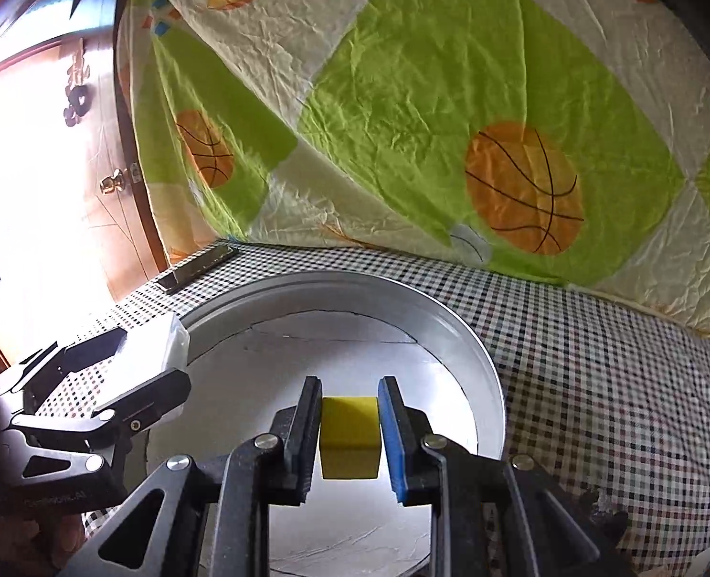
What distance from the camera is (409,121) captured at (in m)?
0.307

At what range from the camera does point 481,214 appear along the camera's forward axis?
336 mm

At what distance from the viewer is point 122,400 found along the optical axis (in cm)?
8.9

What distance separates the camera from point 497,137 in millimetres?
271

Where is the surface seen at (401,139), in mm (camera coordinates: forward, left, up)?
(325, -57, 184)

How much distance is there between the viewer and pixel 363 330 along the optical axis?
28.7 cm

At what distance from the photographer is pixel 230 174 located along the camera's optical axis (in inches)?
18.27

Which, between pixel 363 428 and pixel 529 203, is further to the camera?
pixel 529 203

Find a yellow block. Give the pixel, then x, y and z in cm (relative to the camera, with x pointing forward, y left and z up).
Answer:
(350, 429), at (9.3, 0.1, -4.9)

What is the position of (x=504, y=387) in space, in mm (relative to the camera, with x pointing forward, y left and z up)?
(225, -133, -85)

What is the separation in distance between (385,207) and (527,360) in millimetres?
274

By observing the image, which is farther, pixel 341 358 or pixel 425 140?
pixel 425 140

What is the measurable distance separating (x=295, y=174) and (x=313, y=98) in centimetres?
13.1

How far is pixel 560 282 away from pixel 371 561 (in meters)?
0.392

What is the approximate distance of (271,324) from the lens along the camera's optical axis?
11.83 inches

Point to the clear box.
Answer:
[158,348]

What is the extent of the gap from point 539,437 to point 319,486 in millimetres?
173

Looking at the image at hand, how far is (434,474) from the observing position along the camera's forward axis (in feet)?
0.205

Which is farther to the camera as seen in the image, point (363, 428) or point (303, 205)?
point (303, 205)
